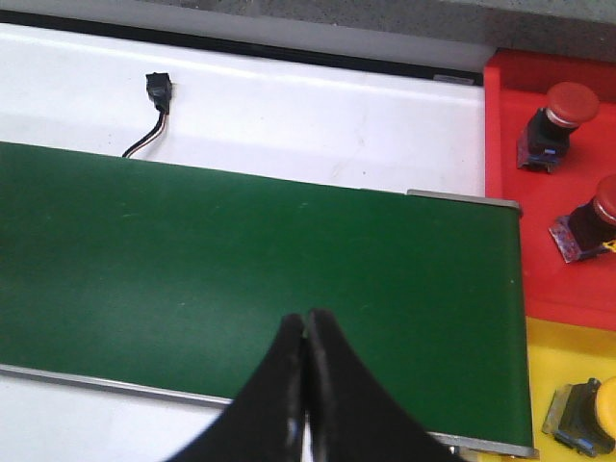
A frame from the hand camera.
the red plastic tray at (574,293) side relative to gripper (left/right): Right
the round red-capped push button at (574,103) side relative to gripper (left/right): Right
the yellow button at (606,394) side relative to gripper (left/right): Right
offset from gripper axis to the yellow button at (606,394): Right by 16.3 centimeters, down by 11.2 centimeters
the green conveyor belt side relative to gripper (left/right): Left
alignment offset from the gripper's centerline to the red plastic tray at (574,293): Right by 20.1 centimeters, down by 10.9 centimeters
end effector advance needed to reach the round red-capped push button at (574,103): 26.5 centimeters
